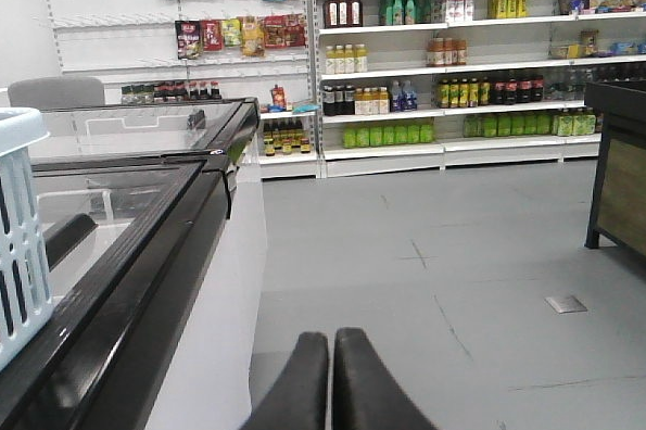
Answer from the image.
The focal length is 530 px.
Along where the gripper points, the separation between its tips and the light blue slotted basket is 0.223 meters.
In the photo, the light blue slotted basket is found to the left of the gripper.
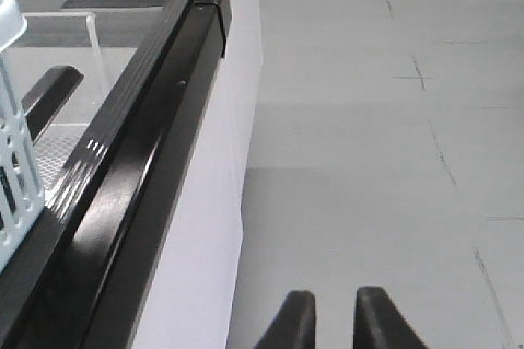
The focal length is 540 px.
Along where the gripper points, the separation between its tips and the light blue slotted basket is 0.234 meters.
In the photo, the light blue slotted basket is found to the left of the gripper.
